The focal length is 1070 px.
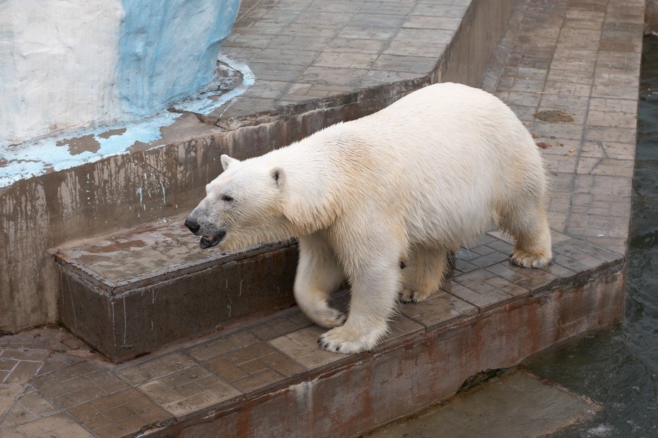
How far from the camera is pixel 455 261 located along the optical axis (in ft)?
20.1

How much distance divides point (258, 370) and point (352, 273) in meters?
0.63

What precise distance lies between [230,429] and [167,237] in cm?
119

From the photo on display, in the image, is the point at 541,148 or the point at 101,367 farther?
the point at 541,148

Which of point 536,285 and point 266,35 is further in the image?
point 266,35

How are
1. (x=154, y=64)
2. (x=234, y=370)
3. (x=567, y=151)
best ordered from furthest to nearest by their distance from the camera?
1. (x=567, y=151)
2. (x=154, y=64)
3. (x=234, y=370)

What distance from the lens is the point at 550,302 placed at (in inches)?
235

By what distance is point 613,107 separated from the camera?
8724 mm

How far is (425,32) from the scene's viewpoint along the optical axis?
784 centimetres

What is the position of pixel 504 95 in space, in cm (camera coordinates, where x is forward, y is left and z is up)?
(906, -149, 104)

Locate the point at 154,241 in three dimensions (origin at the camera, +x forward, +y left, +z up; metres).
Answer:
(5.48, 0.89, -0.12)

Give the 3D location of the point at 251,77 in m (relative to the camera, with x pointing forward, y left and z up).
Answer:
(6.80, 0.50, 0.90)

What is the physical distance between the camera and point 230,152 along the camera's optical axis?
5.97m

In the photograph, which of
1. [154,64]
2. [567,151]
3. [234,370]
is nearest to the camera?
[234,370]

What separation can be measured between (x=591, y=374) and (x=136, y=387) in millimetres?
2592

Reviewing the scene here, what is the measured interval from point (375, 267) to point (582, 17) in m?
7.20

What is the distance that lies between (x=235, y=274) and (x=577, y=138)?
145 inches

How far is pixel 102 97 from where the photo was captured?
18.7 ft

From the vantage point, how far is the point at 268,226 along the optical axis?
4.82 m

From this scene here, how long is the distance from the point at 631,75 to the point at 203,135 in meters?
5.04

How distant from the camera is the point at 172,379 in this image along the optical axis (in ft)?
16.1

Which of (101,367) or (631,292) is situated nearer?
(101,367)

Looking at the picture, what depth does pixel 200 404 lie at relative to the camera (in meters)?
4.72
